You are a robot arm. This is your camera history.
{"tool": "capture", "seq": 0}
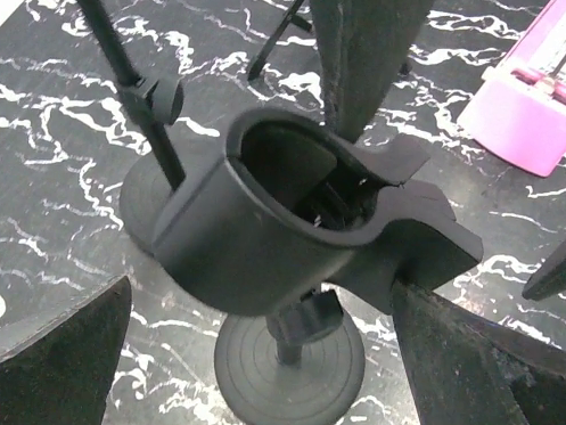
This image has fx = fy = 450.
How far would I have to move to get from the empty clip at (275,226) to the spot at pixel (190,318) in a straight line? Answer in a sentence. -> Taking depth into account, the empty clip at (275,226) and the spot at pixel (190,318) are 27.0 centimeters apart.
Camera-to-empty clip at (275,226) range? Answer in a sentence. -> The empty clip at (275,226) appears at a camera distance of 9.5 centimeters.
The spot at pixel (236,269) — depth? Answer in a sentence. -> The distance from the camera to the spot at pixel (236,269) is 10.5 centimeters.
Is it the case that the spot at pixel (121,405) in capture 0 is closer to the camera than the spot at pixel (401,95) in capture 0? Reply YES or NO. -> YES
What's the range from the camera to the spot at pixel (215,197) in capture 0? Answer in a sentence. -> The spot at pixel (215,197) in capture 0 appears at a camera distance of 9.8 centimeters.
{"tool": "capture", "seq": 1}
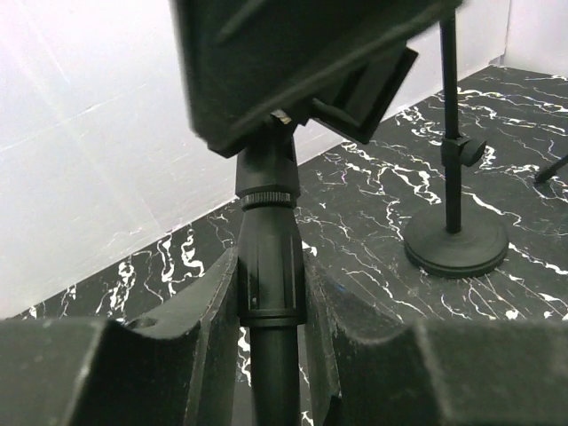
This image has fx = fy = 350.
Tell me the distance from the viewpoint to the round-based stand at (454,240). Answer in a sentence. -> The round-based stand at (454,240) sits 40.1 centimeters from the camera.
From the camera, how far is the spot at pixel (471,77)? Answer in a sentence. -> The distance from the camera to the spot at pixel (471,77) is 71.3 centimeters.
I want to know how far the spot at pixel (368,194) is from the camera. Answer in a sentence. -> The spot at pixel (368,194) is at a depth of 53.5 centimeters.
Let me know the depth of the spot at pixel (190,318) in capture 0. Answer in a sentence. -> From the lens, the spot at pixel (190,318) in capture 0 is about 34.3 centimeters away.
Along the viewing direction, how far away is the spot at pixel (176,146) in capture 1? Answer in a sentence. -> The distance from the camera to the spot at pixel (176,146) in capture 1 is 54.9 centimeters.
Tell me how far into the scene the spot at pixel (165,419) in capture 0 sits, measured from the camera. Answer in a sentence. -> The estimated depth of the spot at pixel (165,419) in capture 0 from the camera is 30.8 centimeters.
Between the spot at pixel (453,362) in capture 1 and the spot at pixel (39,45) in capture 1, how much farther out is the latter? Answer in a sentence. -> The spot at pixel (39,45) in capture 1 is farther from the camera than the spot at pixel (453,362) in capture 1 by 38.9 centimeters.
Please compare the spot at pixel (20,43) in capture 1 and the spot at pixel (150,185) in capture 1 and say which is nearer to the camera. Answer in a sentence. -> For the spot at pixel (20,43) in capture 1 versus the spot at pixel (150,185) in capture 1, closer to the camera is the spot at pixel (20,43) in capture 1.
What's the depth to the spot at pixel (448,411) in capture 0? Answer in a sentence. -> Relative to the camera, the spot at pixel (448,411) in capture 0 sits at a depth of 10.3 centimeters.
